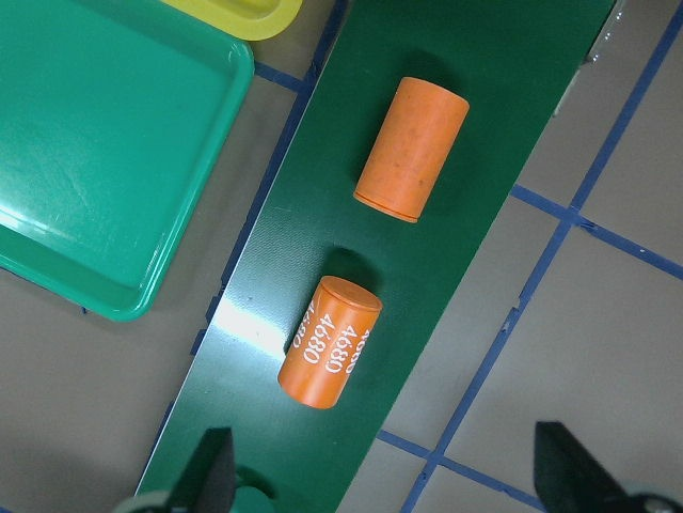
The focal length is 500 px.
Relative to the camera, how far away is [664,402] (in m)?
0.44

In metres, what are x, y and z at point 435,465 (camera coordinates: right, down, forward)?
(0.086, 0.194, 0.461)

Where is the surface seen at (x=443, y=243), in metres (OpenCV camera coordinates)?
(0.070, -0.009, 0.349)

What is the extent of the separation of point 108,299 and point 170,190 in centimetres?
10.5

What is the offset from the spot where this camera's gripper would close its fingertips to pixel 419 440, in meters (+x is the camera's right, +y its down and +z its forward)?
(0.058, 0.112, 0.297)

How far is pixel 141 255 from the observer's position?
0.43 metres

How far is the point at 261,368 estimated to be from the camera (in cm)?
37.3

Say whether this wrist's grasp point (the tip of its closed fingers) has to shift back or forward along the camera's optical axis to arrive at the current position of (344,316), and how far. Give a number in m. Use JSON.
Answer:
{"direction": "forward", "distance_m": 0.163}

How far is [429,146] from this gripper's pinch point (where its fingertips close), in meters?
0.20

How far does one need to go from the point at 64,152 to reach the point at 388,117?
0.908 ft

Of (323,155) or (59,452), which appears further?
(59,452)

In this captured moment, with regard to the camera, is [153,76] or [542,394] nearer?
[153,76]

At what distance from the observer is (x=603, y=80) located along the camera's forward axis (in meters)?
0.39

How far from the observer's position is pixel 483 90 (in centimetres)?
32.8

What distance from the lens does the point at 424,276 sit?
354mm

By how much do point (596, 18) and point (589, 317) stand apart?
0.24 meters

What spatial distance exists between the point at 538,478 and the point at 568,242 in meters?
0.31

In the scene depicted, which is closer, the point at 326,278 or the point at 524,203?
the point at 326,278

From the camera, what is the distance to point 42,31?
1.285ft

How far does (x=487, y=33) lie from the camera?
321 millimetres

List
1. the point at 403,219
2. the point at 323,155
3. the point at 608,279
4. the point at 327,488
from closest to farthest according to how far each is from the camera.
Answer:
the point at 403,219 < the point at 323,155 < the point at 327,488 < the point at 608,279

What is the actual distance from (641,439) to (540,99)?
331 mm

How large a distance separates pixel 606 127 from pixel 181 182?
13.68 inches

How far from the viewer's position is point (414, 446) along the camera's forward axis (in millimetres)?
457

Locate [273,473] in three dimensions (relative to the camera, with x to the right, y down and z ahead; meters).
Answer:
(-0.055, 0.169, 0.387)

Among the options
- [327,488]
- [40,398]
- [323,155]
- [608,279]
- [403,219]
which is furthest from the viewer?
[40,398]

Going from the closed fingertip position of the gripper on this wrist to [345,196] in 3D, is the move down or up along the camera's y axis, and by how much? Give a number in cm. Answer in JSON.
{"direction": "up", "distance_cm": 10.0}
